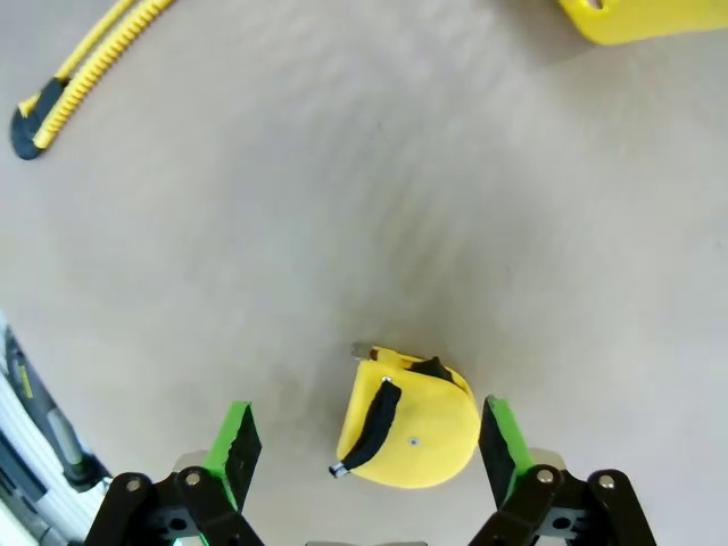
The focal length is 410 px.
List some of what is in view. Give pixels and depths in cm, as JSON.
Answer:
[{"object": "tape measure", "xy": [408, 428], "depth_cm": 15.7}]

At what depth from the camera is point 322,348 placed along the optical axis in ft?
0.585

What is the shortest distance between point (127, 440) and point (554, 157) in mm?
267

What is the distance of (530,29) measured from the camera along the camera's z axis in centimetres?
13.5

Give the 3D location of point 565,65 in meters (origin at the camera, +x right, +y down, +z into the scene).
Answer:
(0.081, -0.088, 0.137)

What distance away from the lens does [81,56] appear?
14.3cm

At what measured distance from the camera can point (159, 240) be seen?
0.567ft

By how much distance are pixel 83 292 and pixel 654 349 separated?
0.291m

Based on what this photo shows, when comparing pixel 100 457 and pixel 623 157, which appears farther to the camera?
pixel 100 457

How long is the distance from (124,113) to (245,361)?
13.1 centimetres

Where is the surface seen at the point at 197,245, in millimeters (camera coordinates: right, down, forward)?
(-73, -17, 172)

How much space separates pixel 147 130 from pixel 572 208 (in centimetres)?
18.7

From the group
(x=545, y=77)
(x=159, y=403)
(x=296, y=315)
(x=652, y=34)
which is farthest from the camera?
(x=159, y=403)

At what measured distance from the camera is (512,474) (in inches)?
3.79

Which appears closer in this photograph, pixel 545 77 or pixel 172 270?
pixel 545 77

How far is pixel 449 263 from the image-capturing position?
0.163 meters

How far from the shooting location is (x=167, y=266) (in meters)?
0.176

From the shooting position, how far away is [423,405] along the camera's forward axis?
155 mm
